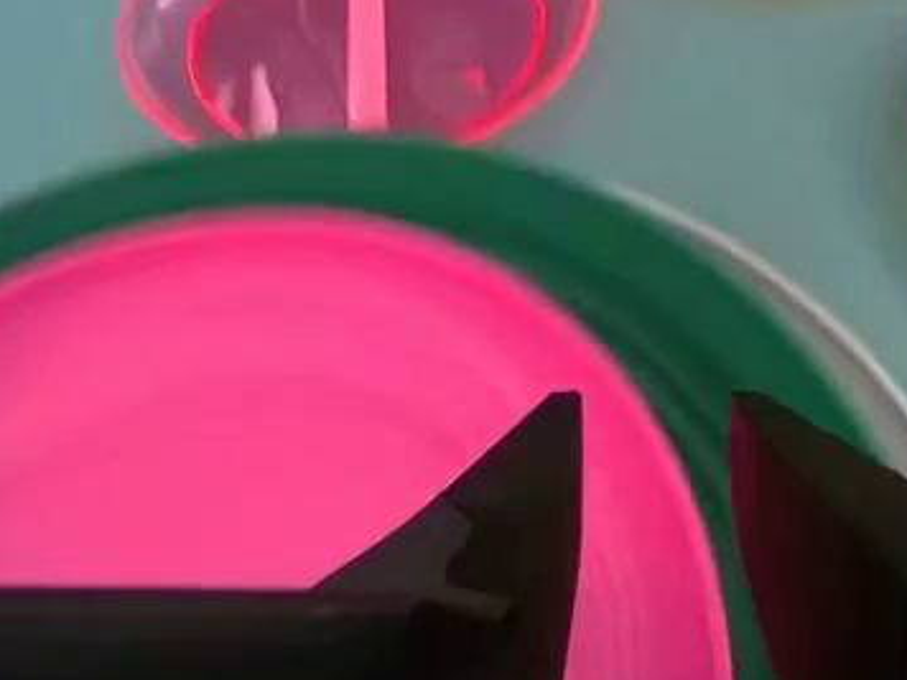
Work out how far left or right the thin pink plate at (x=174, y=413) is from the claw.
Left: 0.09 m.
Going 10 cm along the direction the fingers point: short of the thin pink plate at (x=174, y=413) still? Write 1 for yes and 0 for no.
0
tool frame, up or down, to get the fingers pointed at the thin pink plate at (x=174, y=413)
Down.
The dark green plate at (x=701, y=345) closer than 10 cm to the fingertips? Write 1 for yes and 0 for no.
1
